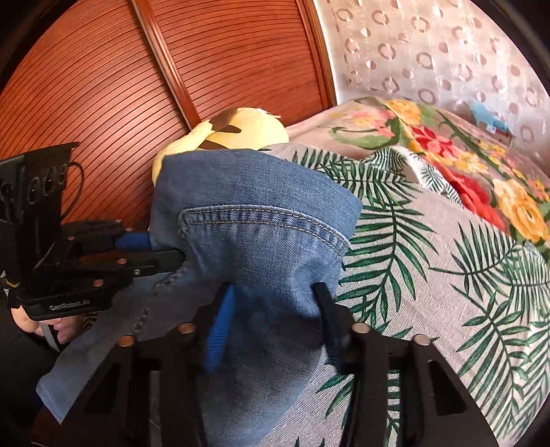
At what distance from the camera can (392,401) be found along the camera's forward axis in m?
0.081

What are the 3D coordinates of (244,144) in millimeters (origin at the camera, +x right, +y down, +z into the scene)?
(-60, -197, 440)

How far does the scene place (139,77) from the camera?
15.63 inches

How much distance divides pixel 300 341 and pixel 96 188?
2.182 ft

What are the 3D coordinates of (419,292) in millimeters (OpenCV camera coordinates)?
(98, 37, 115)

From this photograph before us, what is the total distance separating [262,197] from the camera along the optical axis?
0.360ft

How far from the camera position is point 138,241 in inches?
5.85

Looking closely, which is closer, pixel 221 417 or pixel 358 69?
pixel 221 417

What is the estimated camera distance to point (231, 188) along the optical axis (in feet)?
0.377

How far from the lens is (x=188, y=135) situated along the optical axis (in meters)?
0.417

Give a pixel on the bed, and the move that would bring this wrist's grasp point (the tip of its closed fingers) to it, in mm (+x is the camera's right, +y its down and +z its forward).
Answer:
[429, 275], offset (108, -9, -10)

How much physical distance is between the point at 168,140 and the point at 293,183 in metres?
0.621

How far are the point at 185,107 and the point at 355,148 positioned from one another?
0.513m

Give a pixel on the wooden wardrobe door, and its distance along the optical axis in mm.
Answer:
(137, 86), 409 mm

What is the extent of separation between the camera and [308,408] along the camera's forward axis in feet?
0.305

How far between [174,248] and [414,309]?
164 millimetres

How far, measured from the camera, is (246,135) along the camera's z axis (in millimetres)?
439

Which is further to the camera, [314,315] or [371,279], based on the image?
[371,279]

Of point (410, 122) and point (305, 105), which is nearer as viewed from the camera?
point (410, 122)
